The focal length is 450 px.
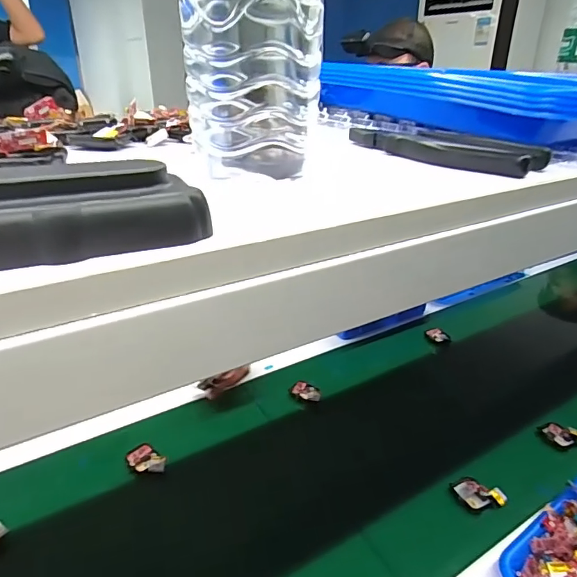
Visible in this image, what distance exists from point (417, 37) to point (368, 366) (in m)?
0.901

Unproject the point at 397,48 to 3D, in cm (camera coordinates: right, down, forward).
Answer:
(28.8, -63.5, 119.7)

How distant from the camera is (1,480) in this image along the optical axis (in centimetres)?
56.9

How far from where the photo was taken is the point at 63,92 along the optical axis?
0.816 metres

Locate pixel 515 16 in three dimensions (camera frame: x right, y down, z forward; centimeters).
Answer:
(94.7, -113.6, 189.0)

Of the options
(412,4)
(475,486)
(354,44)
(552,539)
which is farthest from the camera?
(412,4)

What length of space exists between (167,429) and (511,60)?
2183mm

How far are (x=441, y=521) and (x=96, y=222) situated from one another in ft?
1.841

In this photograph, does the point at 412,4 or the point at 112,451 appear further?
the point at 412,4

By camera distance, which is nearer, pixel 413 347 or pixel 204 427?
pixel 204 427

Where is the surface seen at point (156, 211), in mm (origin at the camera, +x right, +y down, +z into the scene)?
(-49, -29, 170)

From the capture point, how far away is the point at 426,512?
0.571 meters

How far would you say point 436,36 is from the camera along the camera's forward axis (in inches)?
82.80

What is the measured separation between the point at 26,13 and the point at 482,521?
1.798 meters

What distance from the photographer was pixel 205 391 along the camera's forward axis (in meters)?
0.697

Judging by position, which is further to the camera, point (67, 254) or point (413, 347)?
point (413, 347)

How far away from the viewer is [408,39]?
1181 mm

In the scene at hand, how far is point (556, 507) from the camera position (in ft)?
1.666

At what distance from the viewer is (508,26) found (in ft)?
6.182

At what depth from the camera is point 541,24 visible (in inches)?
77.35

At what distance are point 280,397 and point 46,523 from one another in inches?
13.63

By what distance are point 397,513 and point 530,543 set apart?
16.0cm

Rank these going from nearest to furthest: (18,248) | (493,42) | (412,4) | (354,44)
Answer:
(18,248) → (354,44) → (493,42) → (412,4)
